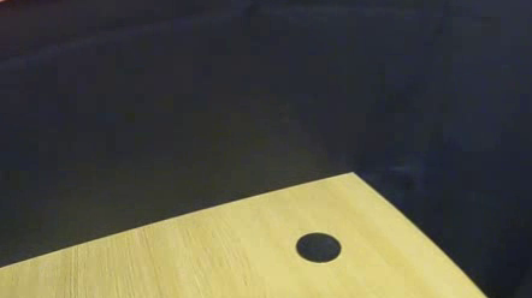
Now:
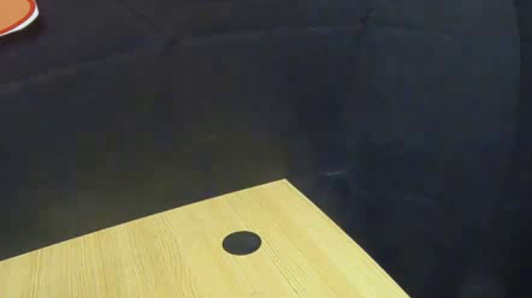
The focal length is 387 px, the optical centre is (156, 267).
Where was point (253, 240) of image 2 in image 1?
[331, 245]
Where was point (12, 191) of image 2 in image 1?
[45, 179]
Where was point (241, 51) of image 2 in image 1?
[323, 26]
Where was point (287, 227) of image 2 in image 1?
[365, 230]
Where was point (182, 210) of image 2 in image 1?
[242, 205]
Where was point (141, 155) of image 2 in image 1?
[201, 140]
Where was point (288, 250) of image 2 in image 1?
[371, 259]
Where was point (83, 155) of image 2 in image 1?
[133, 138]
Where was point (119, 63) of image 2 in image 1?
[185, 28]
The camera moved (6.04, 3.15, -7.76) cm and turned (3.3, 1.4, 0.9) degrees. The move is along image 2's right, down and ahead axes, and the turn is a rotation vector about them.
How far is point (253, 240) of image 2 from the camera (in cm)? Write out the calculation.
Match in image 1: (331, 245)
Lens distortion: too large to triangulate
Estimated depth ≈ 48.6 cm
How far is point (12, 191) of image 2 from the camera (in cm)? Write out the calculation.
Match in image 1: (45, 179)
Lens distortion: too large to triangulate
Estimated depth ≈ 51.2 cm
